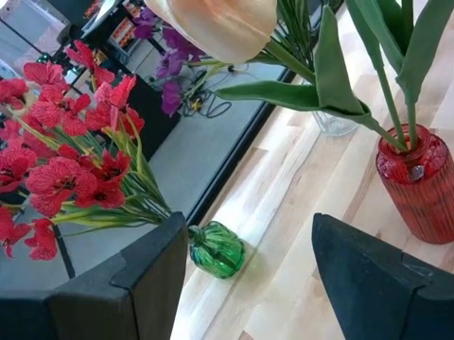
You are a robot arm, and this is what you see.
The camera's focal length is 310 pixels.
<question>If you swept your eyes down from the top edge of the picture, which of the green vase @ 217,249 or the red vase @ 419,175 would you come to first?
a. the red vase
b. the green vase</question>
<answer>a.</answer>
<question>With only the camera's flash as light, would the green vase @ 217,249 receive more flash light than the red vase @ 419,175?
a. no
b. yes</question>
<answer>a.</answer>
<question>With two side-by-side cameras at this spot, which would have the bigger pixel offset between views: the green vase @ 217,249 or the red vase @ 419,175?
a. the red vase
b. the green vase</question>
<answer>a.</answer>
